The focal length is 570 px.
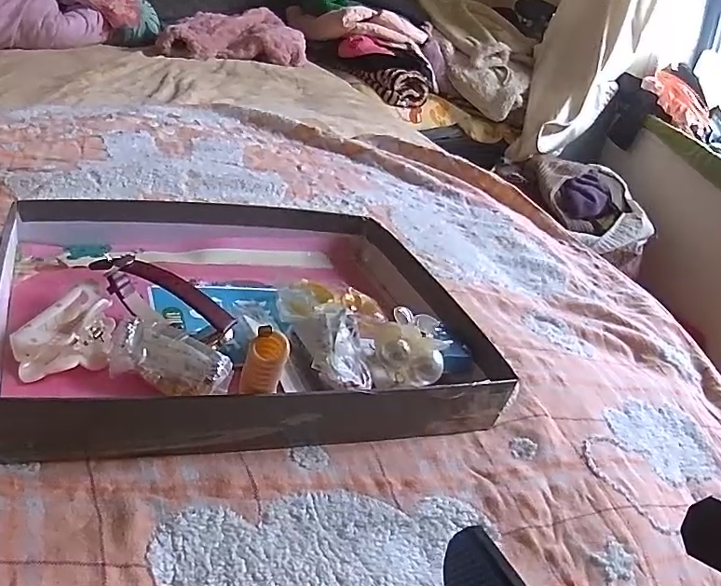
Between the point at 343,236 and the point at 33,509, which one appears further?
the point at 343,236

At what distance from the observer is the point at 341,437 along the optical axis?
0.991 ft

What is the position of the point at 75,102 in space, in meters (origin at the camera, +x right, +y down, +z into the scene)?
(-0.418, -0.311, 0.780)

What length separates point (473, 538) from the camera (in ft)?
0.34

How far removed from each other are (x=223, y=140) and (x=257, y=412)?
564mm

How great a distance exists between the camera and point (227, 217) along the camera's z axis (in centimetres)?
45.2

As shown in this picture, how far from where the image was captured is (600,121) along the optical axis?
1912mm

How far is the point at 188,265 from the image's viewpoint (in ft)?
1.36

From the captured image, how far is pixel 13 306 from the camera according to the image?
12.26 inches

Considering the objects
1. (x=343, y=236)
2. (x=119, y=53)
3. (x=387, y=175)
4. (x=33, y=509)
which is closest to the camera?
(x=33, y=509)

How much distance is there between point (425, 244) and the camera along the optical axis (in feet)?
1.95

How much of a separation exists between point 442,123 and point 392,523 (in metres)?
1.71

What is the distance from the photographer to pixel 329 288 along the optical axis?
1.469ft

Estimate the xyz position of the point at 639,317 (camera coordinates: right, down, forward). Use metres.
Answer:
(0.321, 0.015, 0.599)

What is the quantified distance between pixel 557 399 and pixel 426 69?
62.36 inches

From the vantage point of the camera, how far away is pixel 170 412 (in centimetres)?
24.2

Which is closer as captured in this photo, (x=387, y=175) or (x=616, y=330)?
(x=616, y=330)

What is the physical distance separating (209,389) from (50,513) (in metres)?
0.10

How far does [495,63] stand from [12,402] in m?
1.88

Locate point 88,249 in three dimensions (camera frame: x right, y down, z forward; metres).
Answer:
(-0.202, -0.037, 0.398)

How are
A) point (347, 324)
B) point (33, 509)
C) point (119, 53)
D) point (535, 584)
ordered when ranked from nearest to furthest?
point (33, 509) < point (535, 584) < point (347, 324) < point (119, 53)

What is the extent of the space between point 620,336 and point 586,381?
138 millimetres

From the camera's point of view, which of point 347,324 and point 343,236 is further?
point 343,236
